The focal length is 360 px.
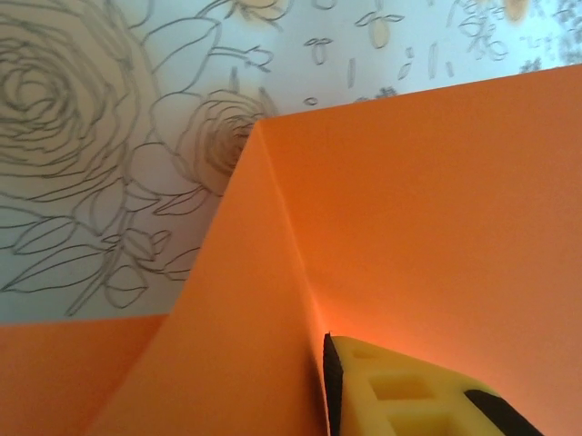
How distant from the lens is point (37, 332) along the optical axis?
70 mm

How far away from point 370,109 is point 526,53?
6.65 inches

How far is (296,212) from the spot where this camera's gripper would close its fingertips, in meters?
0.037

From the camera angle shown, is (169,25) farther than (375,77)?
No

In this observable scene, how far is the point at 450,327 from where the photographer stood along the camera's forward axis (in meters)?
0.108

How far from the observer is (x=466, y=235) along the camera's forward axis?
0.304ft

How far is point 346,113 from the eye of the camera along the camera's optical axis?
0.276 ft

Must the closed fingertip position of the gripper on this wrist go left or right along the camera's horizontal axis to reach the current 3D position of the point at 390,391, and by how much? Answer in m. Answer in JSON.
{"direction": "right", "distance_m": 0.018}

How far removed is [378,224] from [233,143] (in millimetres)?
44

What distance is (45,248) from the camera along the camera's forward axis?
6.8 cm

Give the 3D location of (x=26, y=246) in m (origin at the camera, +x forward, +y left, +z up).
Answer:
(0.066, 0.050, -0.005)

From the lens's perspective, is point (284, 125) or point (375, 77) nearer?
point (284, 125)

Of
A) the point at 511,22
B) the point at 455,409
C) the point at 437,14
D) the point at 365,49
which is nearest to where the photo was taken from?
the point at 455,409

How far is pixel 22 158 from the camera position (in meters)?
0.063

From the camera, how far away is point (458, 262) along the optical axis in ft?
0.318

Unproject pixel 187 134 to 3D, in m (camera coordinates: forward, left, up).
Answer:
(0.082, 0.024, 0.019)

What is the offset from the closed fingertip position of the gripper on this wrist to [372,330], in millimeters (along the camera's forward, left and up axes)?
(21, -24, -1)

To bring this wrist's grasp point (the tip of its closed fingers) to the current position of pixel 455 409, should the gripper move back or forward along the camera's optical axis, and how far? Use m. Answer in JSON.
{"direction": "back", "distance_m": 0.036}

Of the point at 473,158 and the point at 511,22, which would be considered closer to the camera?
the point at 473,158

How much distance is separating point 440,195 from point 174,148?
65 mm

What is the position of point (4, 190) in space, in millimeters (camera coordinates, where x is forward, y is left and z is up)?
(62, 52, 5)

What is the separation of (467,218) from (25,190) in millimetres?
97

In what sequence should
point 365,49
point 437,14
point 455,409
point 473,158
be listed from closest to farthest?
point 455,409
point 473,158
point 365,49
point 437,14

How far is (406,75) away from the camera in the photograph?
130 mm

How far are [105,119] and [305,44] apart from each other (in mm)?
56

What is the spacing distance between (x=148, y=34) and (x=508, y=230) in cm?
9.6

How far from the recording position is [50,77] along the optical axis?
2.49 inches
